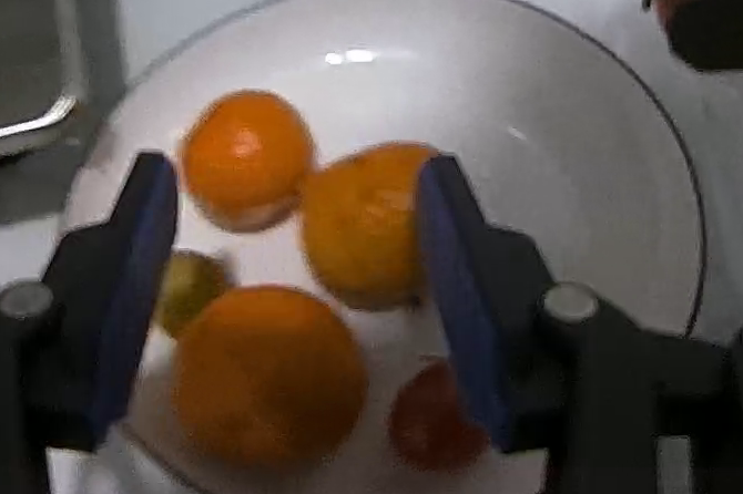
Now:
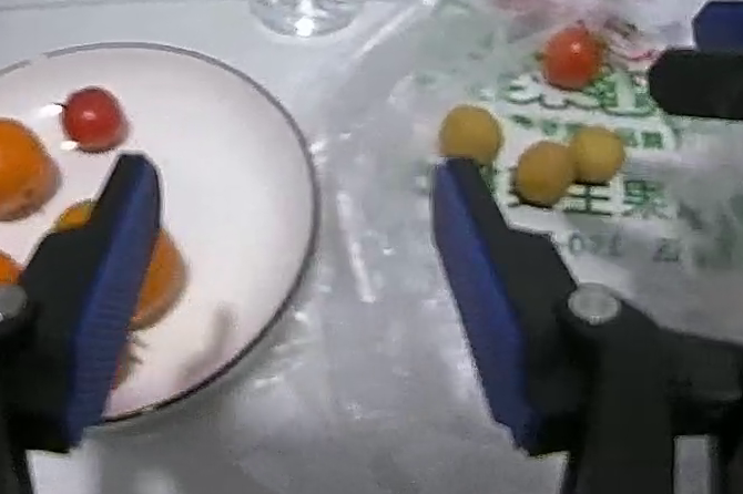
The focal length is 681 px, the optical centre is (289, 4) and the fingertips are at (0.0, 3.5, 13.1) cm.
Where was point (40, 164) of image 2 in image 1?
[306, 150]
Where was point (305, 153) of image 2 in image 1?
[659, 109]
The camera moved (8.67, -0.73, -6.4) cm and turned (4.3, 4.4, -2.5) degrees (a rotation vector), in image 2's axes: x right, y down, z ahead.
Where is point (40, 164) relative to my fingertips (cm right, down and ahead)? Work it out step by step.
In image 1: (306, 150)
Lens distortion: too large to triangulate
Depth ≈ 24.9 cm
Right of the camera ≈ -9.8 cm
Down from the camera ≈ 6.3 cm
From the fingertips = (right, down, depth) - fingertips = (-9.8, 6.3, 24.9) - (0.0, 3.5, 13.1) = (-9.8, 2.8, 11.8) cm
If I closed now, would that point be between the fingertips? no
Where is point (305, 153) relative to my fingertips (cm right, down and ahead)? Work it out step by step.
In image 1: (659, 109)
Lens distortion: too large to triangulate
Depth ≈ 24.6 cm
Right of the camera = (x - centre x) * depth / focal length = (305 - 289) * 24.6 / 681 = 0.6 cm
Down from the camera = (y - centre y) * depth / focal length = (153 - 4) * 24.6 / 681 = 5.4 cm
From the fingertips = (right, down, depth) - fingertips = (0.6, 5.4, 24.6) - (0.0, 3.5, 13.1) = (0.6, 1.9, 11.5) cm
If I closed now, would that point be between the fingertips? no
